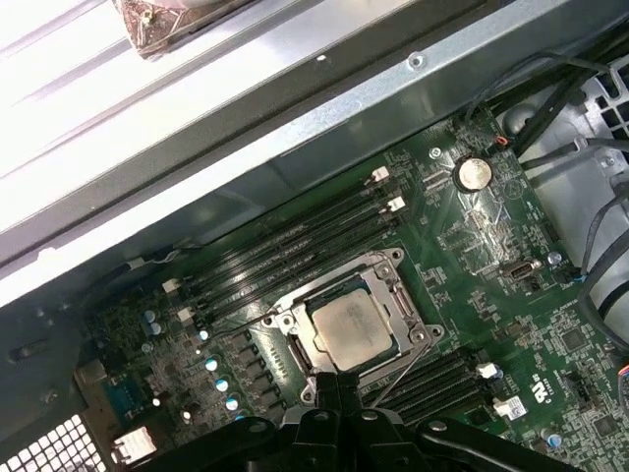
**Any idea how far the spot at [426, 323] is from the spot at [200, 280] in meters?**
0.149 meters or so.

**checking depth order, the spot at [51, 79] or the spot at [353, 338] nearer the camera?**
The spot at [353, 338] is closest.

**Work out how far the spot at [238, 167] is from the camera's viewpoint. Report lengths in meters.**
The depth is 0.107 meters.

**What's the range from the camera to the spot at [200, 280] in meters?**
0.256 meters, roughly.

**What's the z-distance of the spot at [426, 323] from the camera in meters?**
Close to 0.251 meters.

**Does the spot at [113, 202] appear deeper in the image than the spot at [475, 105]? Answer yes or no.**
no

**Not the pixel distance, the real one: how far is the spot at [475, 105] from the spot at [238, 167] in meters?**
roughly 0.168 meters

